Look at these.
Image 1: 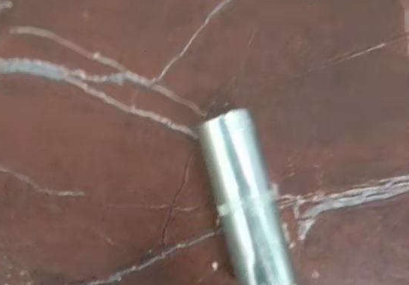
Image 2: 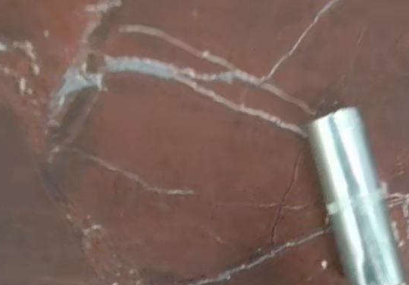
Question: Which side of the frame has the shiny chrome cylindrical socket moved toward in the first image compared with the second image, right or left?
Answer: Left.

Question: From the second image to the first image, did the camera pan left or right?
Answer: Right.

